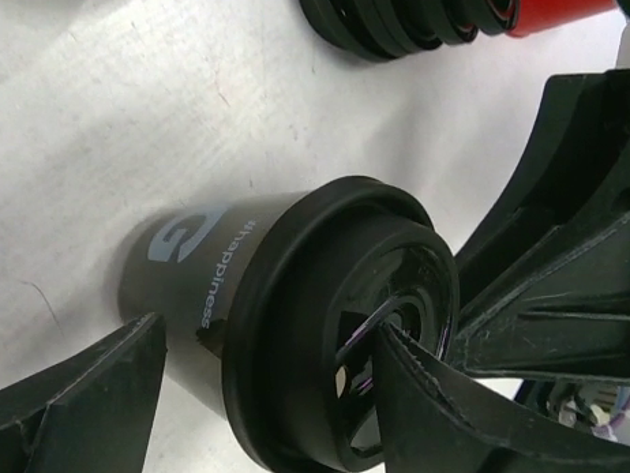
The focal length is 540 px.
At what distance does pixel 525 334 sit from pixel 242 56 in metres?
0.17

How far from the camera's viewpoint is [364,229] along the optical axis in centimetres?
13.9

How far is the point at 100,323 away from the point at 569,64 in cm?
42.9

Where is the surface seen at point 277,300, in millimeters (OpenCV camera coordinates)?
(-9, 16, 130)

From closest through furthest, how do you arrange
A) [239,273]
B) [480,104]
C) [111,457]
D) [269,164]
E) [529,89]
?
[111,457], [239,273], [269,164], [480,104], [529,89]

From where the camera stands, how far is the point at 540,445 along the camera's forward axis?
6.7cm

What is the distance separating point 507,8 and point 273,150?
4.97 inches

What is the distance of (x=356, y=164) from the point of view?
0.29 m

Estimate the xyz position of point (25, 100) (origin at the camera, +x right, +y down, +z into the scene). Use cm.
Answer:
(-10.2, -4.8, 18.5)

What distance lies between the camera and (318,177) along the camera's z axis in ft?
0.91

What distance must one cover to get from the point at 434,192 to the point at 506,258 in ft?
0.47

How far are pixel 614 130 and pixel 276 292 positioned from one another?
5.92 inches

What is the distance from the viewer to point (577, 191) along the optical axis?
0.682 feet

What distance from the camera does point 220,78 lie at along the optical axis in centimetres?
23.8

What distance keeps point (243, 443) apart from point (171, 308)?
0.164ft

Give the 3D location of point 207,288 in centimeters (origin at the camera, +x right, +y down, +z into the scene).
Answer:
(-3.0, 1.4, 14.8)

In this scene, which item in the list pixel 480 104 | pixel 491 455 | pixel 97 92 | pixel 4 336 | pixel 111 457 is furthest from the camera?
pixel 480 104

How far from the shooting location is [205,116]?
23.3cm

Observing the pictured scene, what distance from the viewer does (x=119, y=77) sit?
0.682ft

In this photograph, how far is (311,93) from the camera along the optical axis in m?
0.27

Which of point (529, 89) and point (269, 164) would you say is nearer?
point (269, 164)

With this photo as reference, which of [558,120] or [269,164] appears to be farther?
[269,164]

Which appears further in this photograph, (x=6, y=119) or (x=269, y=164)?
(x=269, y=164)
